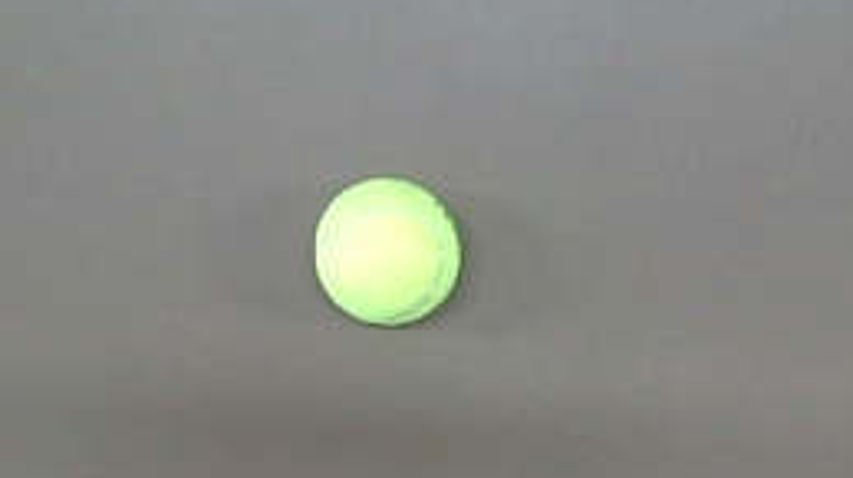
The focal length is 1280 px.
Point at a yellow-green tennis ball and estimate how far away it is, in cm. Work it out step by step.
Position in the image: (390, 239)
Endpoints: (388, 179), (388, 324)
Span in the image = 324 − 179 = 145 px
Real span ≈ 6.4 cm
Distance = focal length × real span / span in the image = 1280 × 6.4 / 145 = 56.5 cm
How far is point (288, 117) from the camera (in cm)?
59.3
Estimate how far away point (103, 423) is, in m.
0.623
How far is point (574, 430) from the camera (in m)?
0.622
